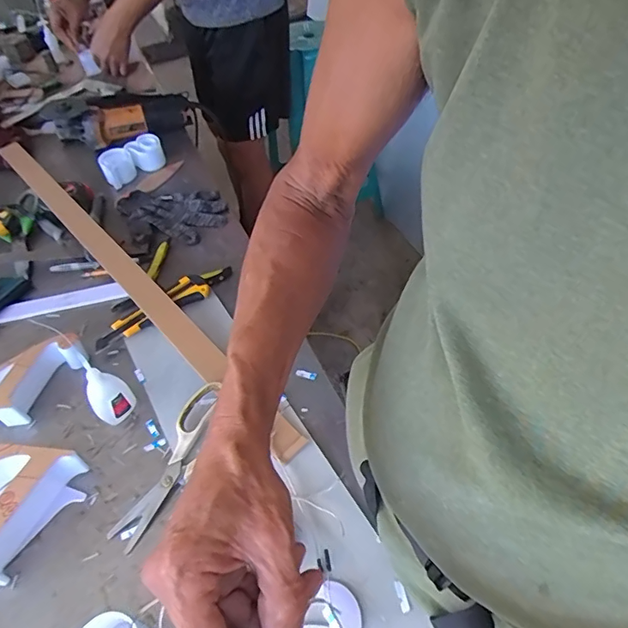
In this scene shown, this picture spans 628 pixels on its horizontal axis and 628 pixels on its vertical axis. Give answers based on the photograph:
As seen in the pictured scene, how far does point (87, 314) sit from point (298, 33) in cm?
129.5

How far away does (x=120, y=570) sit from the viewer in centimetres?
45.6

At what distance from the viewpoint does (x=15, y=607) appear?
440 millimetres

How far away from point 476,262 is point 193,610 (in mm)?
221

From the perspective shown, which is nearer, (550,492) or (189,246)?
(550,492)

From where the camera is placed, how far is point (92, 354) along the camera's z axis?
62.3 cm

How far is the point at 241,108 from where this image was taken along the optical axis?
126.9cm

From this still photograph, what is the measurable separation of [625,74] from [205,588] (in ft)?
0.90

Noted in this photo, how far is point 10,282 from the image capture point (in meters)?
0.73

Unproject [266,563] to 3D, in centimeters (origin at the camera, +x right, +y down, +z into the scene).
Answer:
(-2.5, 12.8, 24.6)

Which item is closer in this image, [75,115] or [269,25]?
[75,115]

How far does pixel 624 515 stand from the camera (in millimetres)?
221

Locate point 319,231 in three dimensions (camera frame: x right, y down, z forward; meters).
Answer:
(0.005, -0.069, 0.398)

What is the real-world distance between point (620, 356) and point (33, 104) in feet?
4.30

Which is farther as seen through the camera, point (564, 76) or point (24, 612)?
point (24, 612)

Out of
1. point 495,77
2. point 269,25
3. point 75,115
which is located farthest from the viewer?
point 269,25

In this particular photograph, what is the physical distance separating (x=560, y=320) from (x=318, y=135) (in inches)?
8.40

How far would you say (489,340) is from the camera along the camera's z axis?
27.0cm

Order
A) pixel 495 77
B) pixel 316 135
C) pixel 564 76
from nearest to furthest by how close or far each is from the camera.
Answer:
pixel 564 76, pixel 495 77, pixel 316 135

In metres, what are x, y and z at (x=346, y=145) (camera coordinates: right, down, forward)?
(0.023, -0.119, 0.336)

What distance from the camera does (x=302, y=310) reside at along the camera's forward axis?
0.37 m

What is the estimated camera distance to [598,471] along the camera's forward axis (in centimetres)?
23.6

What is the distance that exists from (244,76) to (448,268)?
45.09 inches
